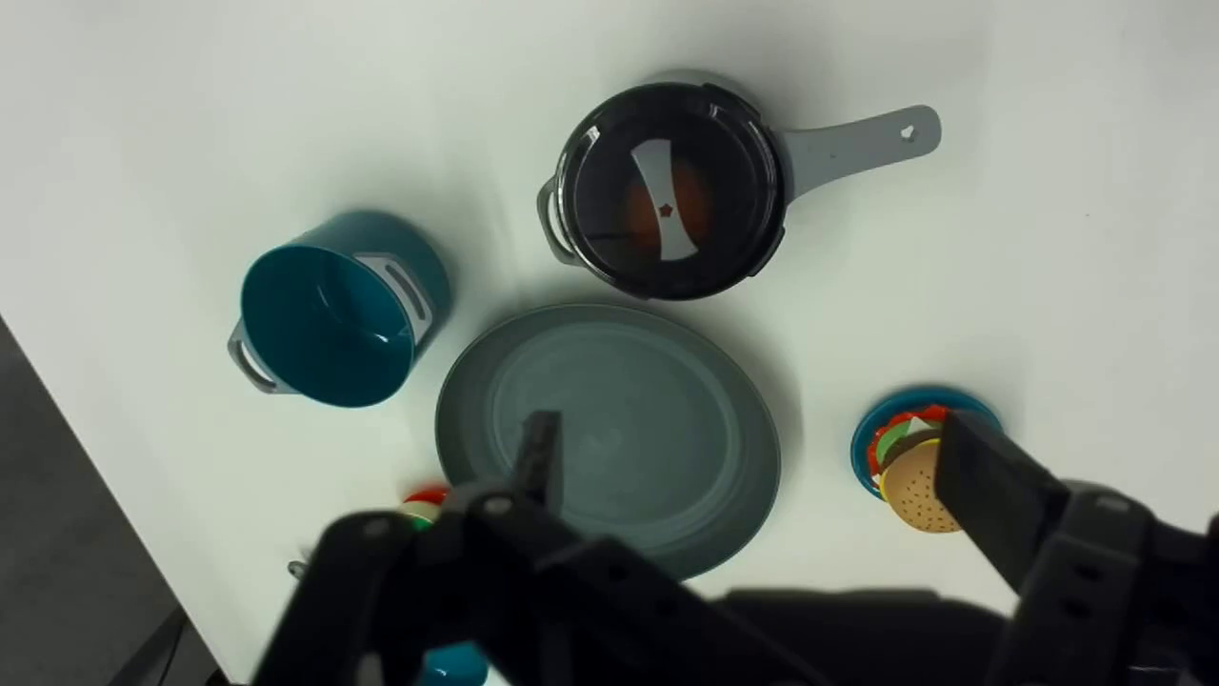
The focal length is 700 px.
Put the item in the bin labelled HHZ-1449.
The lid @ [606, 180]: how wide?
The width across the lid @ [606, 180] works out to 4.3 inches.
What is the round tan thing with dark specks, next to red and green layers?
A toy burger
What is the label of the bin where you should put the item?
HHZ-1449
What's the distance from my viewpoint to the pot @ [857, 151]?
Measured from the camera, the pot @ [857, 151] is 13.2 inches away.
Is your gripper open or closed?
My gripper is open, with its fingers spread wide apart.
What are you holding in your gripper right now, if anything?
Nothing that I can see
